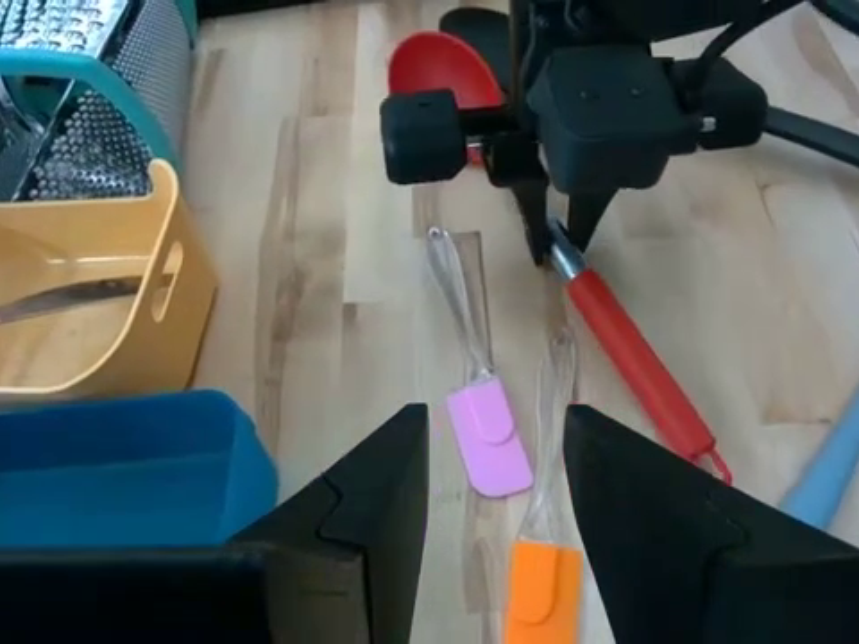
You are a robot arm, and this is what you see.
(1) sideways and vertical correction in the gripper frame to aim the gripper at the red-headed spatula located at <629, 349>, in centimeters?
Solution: Go 8.4 centimeters right and 5.8 centimeters down.
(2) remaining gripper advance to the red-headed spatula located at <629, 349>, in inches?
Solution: Estimated 7.1 inches.
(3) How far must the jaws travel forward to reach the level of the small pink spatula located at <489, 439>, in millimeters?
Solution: 164 millimeters along the approach axis.
